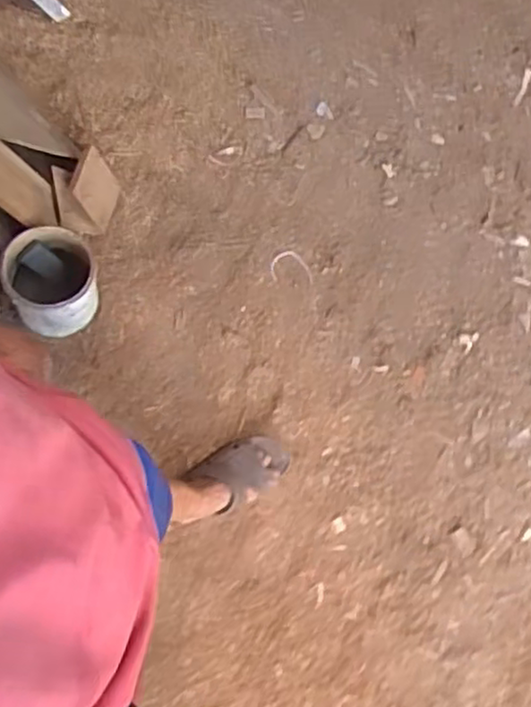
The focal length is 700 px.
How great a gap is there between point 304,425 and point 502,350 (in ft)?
1.569

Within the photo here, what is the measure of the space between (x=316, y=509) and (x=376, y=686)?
34.3 cm

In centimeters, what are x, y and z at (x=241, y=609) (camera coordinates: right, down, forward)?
(-4.7, 49.3, 136.8)

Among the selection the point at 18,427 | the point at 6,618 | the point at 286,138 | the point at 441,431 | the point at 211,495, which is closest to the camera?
the point at 6,618

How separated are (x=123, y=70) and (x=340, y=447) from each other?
100.9cm

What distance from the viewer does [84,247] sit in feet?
4.497

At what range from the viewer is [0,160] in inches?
49.80

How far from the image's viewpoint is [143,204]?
155.2cm

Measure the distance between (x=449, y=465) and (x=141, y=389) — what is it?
658 mm

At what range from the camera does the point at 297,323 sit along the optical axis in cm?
154.3

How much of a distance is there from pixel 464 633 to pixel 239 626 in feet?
1.449

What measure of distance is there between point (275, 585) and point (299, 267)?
68.0cm

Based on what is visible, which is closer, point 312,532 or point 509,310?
point 312,532

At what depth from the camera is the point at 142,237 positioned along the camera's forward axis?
1.546m

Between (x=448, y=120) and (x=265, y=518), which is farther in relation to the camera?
(x=448, y=120)

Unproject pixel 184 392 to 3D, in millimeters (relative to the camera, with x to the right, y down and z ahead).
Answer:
(-171, 81, 1464)

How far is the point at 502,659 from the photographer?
1.387 meters

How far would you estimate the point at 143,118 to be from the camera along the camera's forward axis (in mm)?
1603

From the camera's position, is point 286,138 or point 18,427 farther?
point 286,138

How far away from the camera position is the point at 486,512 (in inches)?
57.54

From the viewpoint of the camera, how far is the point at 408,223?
164.9cm

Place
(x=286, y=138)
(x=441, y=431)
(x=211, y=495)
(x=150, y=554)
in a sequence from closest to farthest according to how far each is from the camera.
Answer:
(x=150, y=554), (x=211, y=495), (x=441, y=431), (x=286, y=138)

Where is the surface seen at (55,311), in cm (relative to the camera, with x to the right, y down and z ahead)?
(-39.9, -7.9, 131.4)
